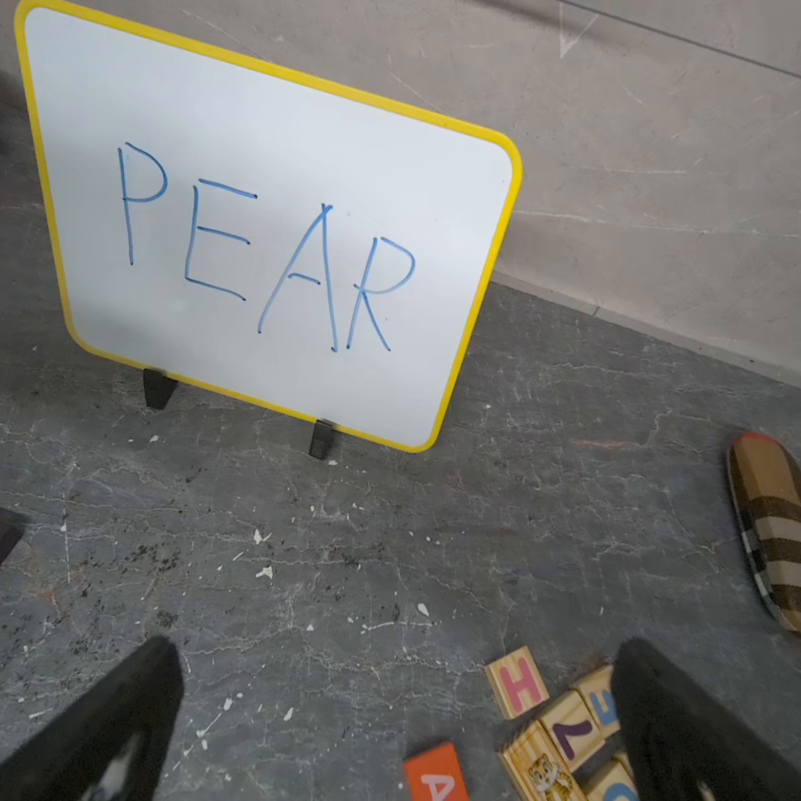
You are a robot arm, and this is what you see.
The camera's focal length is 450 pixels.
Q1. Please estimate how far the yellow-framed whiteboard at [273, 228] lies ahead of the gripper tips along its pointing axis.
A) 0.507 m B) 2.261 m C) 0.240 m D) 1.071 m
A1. C) 0.240 m

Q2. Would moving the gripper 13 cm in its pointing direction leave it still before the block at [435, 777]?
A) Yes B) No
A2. B) No

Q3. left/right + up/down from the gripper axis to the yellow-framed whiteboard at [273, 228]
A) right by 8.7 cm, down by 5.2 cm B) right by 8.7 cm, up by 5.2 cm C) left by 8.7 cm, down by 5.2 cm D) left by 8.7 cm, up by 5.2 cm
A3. D) left by 8.7 cm, up by 5.2 cm

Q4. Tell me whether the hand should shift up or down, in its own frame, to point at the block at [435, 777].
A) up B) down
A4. B) down

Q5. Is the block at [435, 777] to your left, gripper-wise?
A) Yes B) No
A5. B) No

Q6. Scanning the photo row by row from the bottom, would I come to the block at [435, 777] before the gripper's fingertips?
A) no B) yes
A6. B) yes

